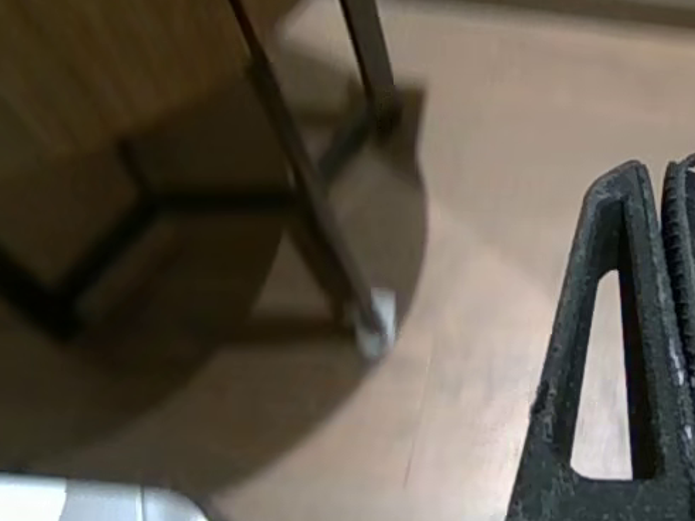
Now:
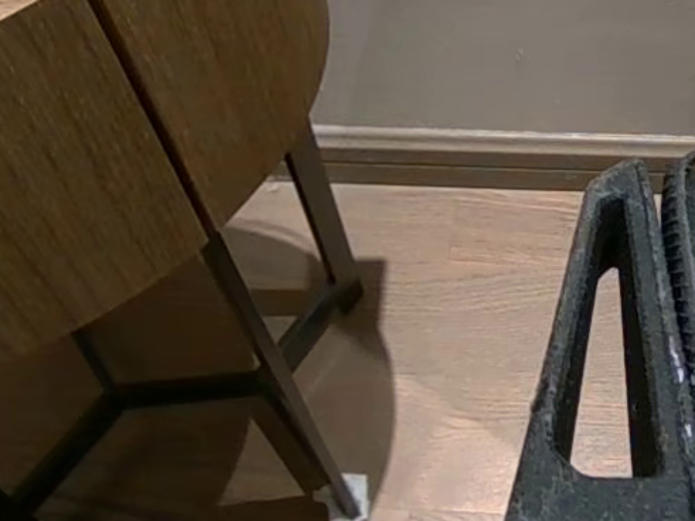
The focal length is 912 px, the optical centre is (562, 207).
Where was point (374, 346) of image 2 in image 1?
[410, 171]
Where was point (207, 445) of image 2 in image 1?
[241, 254]
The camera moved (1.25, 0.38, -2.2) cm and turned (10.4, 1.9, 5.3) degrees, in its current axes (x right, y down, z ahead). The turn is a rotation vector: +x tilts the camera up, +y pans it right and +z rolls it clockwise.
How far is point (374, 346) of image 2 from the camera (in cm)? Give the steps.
Same point in image 1: (410, 171)
Lens distortion: small
Without the rotation = (410, 171) rotated by (-10.4, -1.9, -5.3) degrees = (382, 353)
Disparity in x = 382 - 374 = 8 px, too small to triangulate
Depth ≈ 91.1 cm
